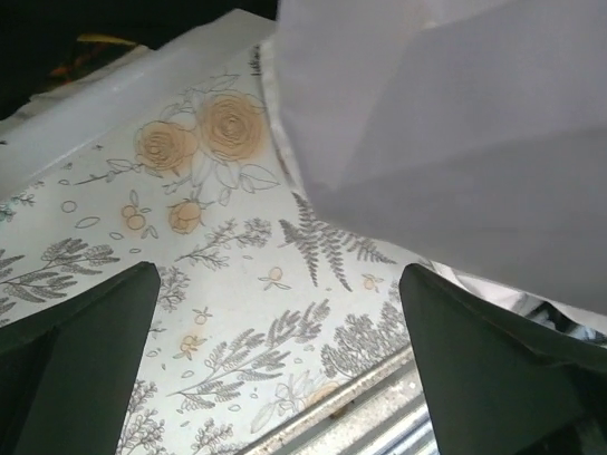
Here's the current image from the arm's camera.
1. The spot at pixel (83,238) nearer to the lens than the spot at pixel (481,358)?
no
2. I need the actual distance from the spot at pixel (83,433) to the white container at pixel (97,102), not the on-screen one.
about 6.4 in
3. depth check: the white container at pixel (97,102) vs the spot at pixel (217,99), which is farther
the spot at pixel (217,99)
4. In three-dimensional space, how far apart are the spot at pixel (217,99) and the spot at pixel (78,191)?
about 3.5 in
